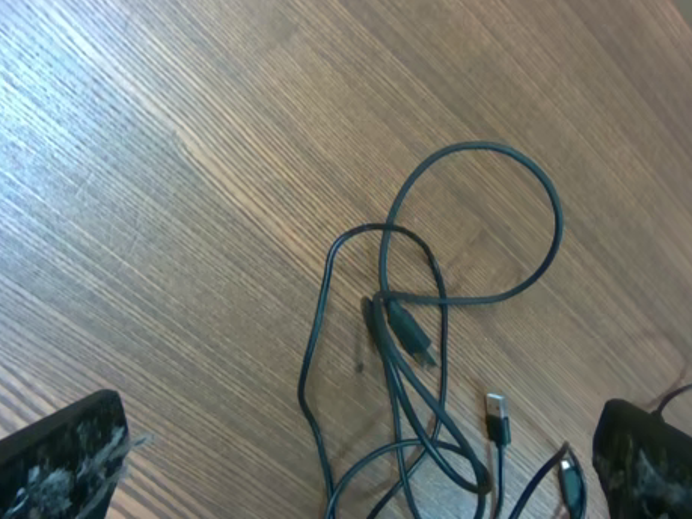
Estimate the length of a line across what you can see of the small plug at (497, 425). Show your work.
True size ≈ 3.1 cm
Edge pixels: (494, 395), (500, 446)
Apparent size = √((500 - 494)² + (446 - 395)²) = 51 px
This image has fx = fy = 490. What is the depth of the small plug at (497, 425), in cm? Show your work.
Depth = focal length · true size / apparent size = 490 · 3.1 / 51 = 29.8 cm
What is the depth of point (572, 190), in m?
0.346
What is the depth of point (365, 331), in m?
0.278
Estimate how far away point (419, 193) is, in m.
0.300
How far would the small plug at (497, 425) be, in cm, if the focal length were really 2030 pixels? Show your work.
Depth = focal length · true size / apparent size = 2030 · 3.1 / 51 = 123.4 cm
